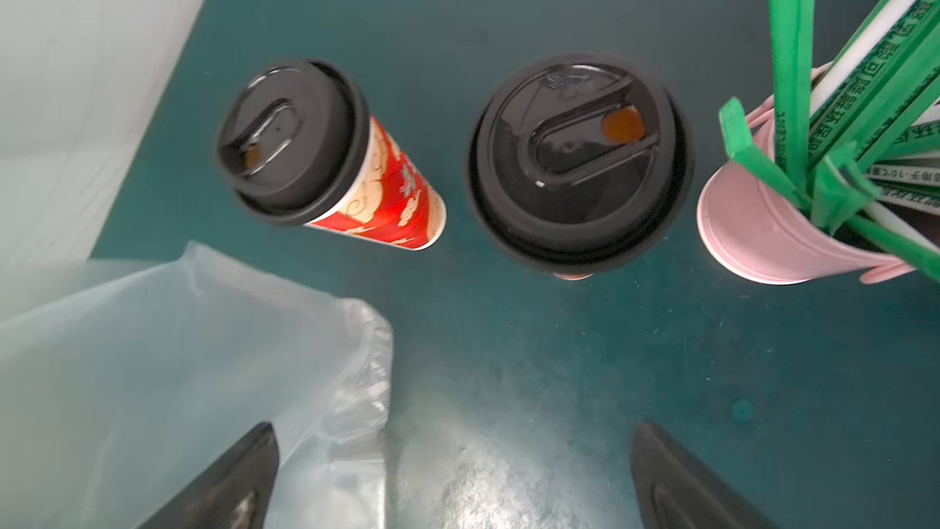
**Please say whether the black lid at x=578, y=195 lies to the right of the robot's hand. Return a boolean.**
true

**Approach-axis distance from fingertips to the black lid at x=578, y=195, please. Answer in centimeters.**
The black lid at x=578, y=195 is 6.4 centimeters ahead.

